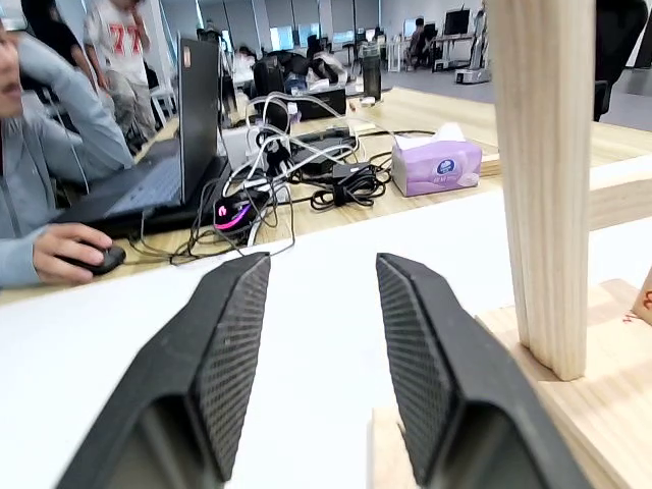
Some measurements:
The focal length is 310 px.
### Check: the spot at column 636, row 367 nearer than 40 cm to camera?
yes

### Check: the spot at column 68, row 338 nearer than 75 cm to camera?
yes

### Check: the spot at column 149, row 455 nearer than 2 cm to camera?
no

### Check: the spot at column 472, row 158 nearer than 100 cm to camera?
yes

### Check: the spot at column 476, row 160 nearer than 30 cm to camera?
no

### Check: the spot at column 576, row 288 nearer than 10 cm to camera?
no

